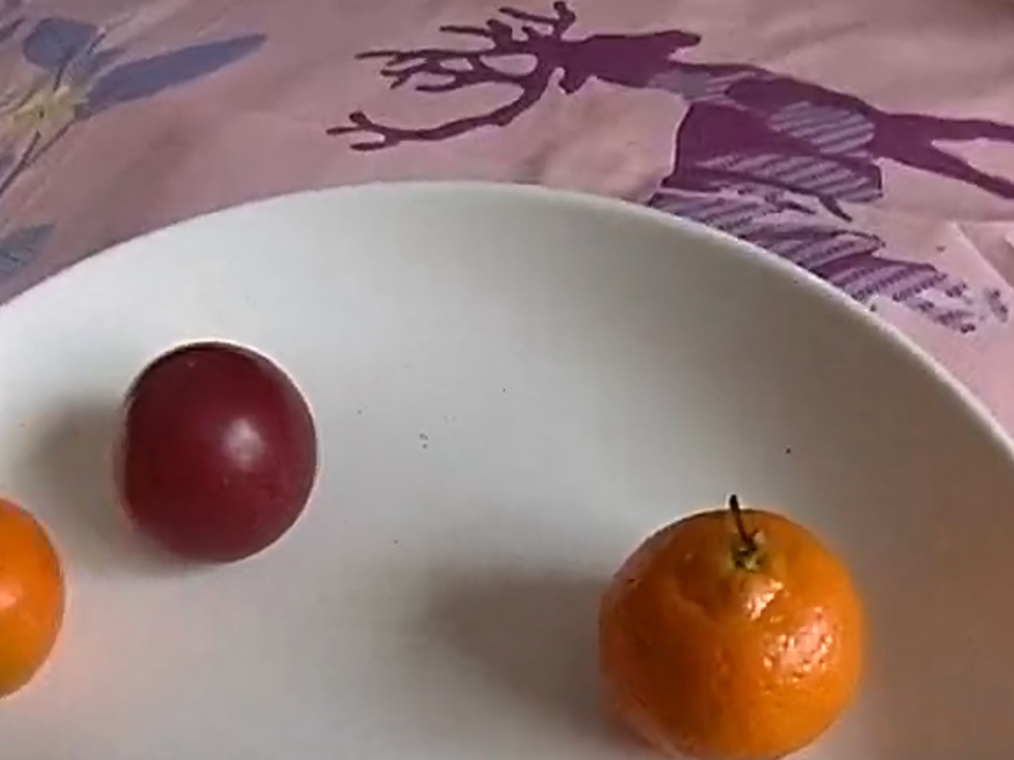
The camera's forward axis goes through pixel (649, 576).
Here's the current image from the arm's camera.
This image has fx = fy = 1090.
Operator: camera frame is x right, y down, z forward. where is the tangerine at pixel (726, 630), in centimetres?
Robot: (1.2, 1.2, 15.2)
